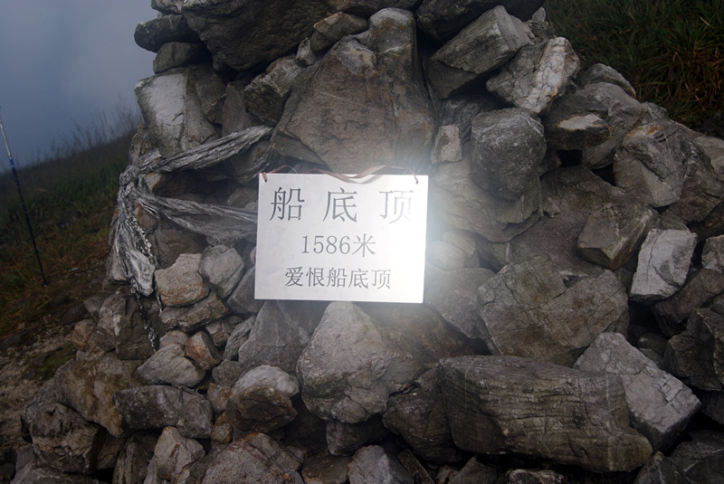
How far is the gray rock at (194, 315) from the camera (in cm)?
262.0
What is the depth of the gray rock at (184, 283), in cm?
255.0
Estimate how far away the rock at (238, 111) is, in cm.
266.0
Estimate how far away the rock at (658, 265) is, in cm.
256.0
